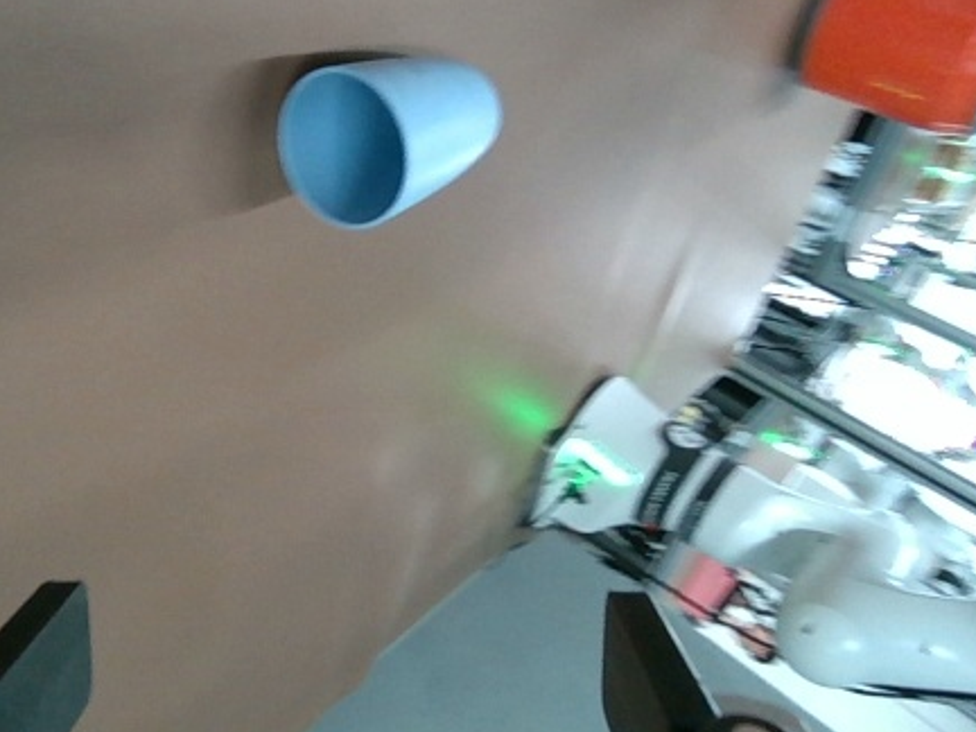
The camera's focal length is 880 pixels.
Quick check: width of the cup at [382, 143]?
Answer: 0.070 m
